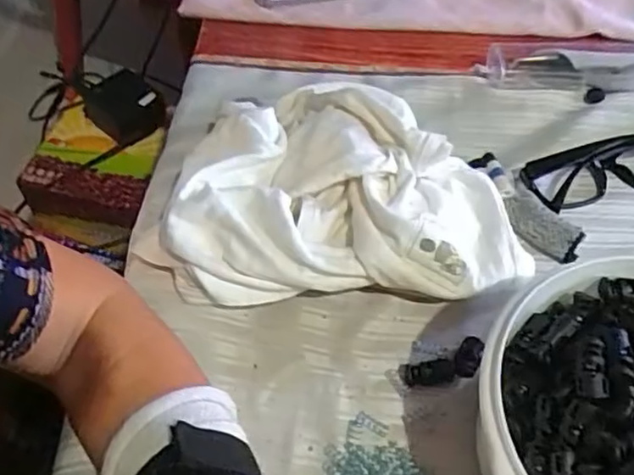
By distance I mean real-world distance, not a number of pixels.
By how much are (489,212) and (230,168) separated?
0.544 ft

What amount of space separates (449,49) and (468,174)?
185 millimetres

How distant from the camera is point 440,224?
14.36 inches

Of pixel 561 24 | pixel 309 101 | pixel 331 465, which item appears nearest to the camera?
pixel 331 465

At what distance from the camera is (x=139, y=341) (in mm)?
296

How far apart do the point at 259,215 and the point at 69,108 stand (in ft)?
2.312

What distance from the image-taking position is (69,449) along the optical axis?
329 mm

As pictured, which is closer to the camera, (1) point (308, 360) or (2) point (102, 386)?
(2) point (102, 386)

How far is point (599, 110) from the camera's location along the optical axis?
0.474 metres

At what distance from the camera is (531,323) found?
32.3 cm

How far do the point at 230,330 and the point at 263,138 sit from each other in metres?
0.120

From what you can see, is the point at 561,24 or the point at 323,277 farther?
the point at 561,24

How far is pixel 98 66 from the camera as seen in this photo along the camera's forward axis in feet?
2.715

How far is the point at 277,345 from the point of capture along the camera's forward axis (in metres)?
0.365

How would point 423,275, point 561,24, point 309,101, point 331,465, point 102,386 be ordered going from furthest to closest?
point 561,24
point 309,101
point 423,275
point 331,465
point 102,386

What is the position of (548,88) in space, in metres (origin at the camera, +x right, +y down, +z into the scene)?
(0.184, -0.118, 0.492)

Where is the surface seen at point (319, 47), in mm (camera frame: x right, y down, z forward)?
(3, -174, 571)

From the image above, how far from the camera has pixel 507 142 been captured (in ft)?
1.557

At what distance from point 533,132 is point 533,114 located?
15 millimetres

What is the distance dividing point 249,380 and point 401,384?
8.6 centimetres

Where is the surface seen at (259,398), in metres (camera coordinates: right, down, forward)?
(-0.032, 0.089, 0.346)

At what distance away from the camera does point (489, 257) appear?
1.237 ft

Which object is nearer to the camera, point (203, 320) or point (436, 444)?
point (436, 444)
